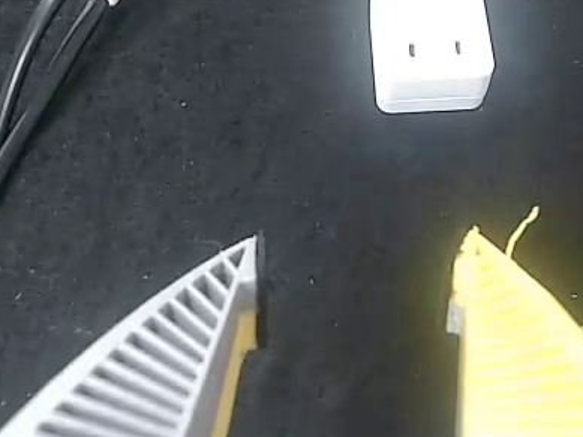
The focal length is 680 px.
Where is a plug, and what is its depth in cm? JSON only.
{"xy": [433, 62], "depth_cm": 17.1}
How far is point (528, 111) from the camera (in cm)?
19.1
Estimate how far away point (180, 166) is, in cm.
18.3
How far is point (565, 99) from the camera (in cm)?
19.2
